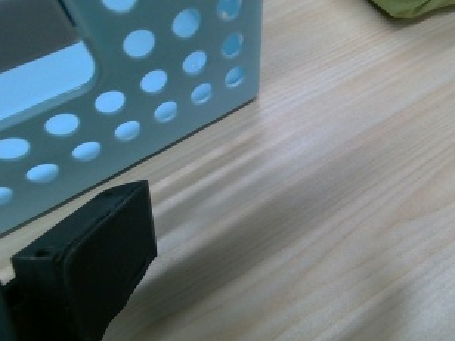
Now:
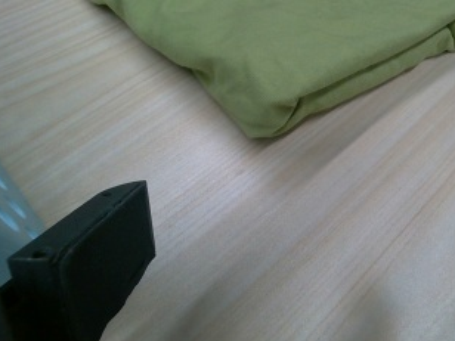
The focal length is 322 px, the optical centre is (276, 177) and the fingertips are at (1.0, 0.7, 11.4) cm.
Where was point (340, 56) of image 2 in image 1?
out of view
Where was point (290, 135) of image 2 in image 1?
[422, 22]
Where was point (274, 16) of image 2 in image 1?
out of view
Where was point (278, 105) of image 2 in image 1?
out of view
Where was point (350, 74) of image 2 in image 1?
out of view
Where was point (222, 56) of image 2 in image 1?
out of view
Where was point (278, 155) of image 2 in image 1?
[410, 36]
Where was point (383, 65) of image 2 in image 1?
out of view
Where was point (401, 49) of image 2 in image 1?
out of view
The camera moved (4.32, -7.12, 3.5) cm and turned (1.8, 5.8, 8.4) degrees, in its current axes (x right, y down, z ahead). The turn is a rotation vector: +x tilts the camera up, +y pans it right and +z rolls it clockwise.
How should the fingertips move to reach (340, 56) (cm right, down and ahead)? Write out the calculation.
Match in image 1: out of view, so can't triangulate
Depth by eye ≈ 13.7 cm
Right of the camera = (x - centre x) × depth / focal length = (340 - 276) × 13.7 / 322 = 2.7 cm
Down from the camera = (y - centre y) × depth / focal length = (56 - 177) × 13.7 / 322 = -5.1 cm
From the fingertips = (right, down, depth) - fingertips = (2.7, -5.1, 13.7) - (1.0, 0.7, 11.4) = (1.7, -5.8, 2.3) cm
Between the fingers? no
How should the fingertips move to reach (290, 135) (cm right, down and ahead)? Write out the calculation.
Match in image 1: (422, 22)
Lens distortion: small
Corrected for the turn = (422, 22) rotated by (-1.8, -5.8, -8.4) degrees = (361, 23)
Parallax in y = 23 - 135 = -112 px
Pixels from centre = 23 - 177 = -154 px
Depth = (focal length × move down - pixels from centre × move ahead) / parallax = (322 × (-7.12) - (-154) × 3.5) / (-112) = (-2292.64 - (-539)) / (-112) = -1753.64 / (-112) = 15.7 cm
Right of the camera = (x - centre x) × depth / focal length = (290 - 276) × 15.7 / 322 = 0.7 cm
Down from the camera = (y - centre y) × depth / focal length = (135 - 177) × 15.7 / 322 = -2.0 cm
From the fingertips = (right, down, depth) - fingertips = (0.7, -2.0, 15.7) - (1.0, 0.7, 11.4) = (-0.3, -2.7, 4.3) cm
Between the fingers? no
